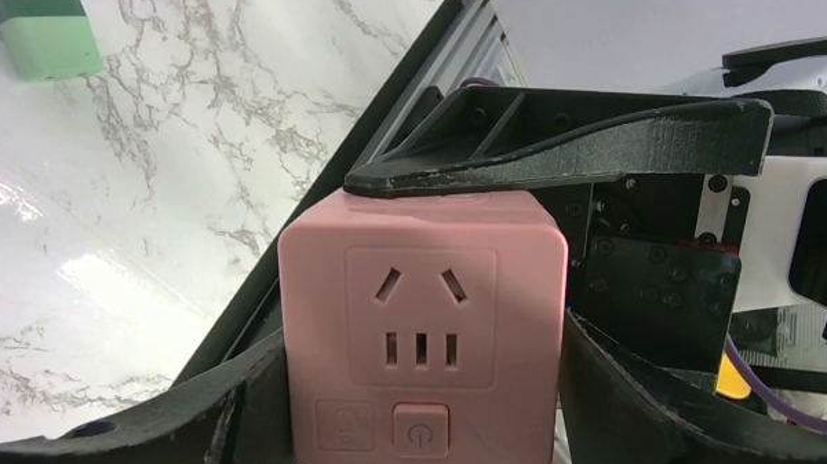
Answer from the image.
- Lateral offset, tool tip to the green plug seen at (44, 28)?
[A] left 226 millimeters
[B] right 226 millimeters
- [A]
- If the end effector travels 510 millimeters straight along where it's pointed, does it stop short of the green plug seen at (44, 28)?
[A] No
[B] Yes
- [A]
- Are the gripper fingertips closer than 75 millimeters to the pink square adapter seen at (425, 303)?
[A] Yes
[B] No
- [A]
